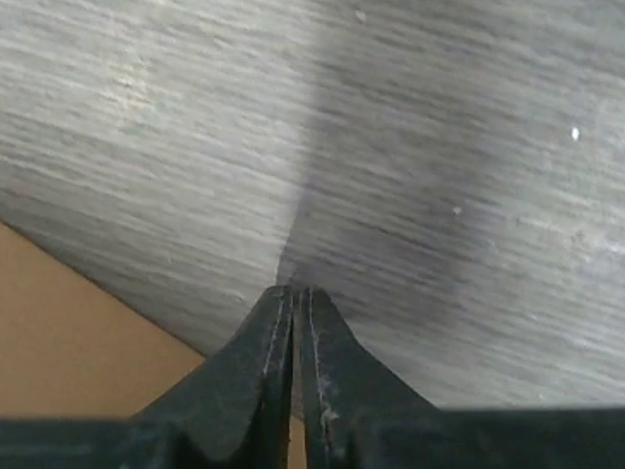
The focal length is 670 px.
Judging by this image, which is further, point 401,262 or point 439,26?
point 401,262

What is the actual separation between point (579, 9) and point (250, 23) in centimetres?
5.9

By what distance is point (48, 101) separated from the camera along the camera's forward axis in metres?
0.15

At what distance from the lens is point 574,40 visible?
117mm

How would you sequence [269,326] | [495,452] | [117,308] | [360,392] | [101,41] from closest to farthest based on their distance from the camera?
[495,452], [360,392], [269,326], [101,41], [117,308]

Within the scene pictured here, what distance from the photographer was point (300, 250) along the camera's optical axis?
0.488 feet

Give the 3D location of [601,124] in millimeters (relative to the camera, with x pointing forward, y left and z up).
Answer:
(123, -53, 20)

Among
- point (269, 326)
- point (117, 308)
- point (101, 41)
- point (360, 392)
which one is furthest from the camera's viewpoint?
point (117, 308)

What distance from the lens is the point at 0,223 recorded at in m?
0.16

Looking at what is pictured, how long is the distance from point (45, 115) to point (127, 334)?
5.4 cm

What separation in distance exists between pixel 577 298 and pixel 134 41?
10.5 centimetres

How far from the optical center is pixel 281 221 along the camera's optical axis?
0.481 feet

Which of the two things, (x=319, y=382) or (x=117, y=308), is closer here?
(x=319, y=382)

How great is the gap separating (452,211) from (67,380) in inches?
3.38

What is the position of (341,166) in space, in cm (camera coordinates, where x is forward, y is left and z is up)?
(13.8, -0.6, 1.4)

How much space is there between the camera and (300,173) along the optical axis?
14.1 cm

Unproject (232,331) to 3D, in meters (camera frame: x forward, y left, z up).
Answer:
(0.163, 0.020, -0.023)

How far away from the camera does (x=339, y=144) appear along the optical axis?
0.14m

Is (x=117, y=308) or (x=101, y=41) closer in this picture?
(x=101, y=41)

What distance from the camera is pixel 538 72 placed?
0.398ft

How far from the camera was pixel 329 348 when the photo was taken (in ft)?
0.34

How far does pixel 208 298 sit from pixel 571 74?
93mm

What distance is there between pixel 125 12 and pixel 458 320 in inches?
3.74
